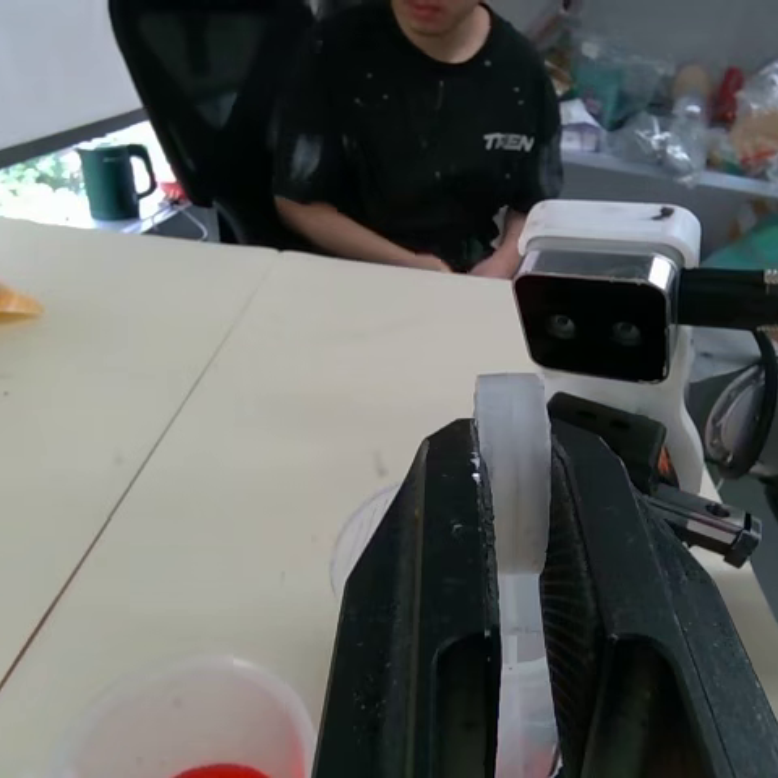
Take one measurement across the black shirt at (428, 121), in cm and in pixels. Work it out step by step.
Real span ≈ 44.8 cm
Opposite edges: (295, 66), (562, 177)
Span in the image = √((562 - 295)² + (177 - 66)²) = 289 px
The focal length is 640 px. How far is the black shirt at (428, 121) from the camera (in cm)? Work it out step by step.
Depth = focal length · real span / span in the image = 640 · 44.8 / 289 = 99.2 cm
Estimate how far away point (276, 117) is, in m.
1.01
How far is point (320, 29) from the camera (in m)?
0.94
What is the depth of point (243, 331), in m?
0.55
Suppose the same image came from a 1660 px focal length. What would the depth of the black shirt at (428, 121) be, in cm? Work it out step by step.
Depth = focal length · real span / span in the image = 1660 · 44.8 / 289 = 257.3 cm
